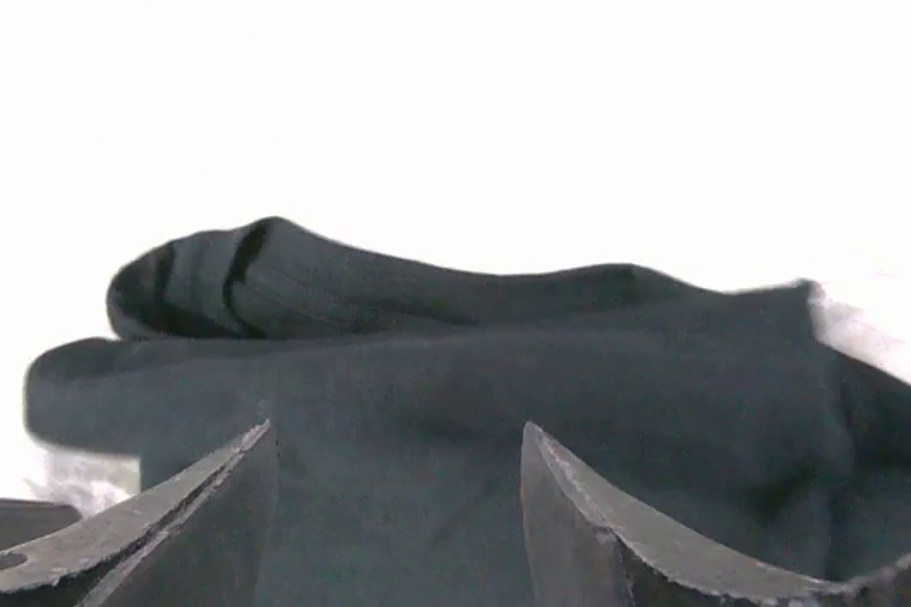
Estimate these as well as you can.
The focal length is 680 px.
fingers to the black cloth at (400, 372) how far
a) 8.5 cm b) 5.8 cm
b
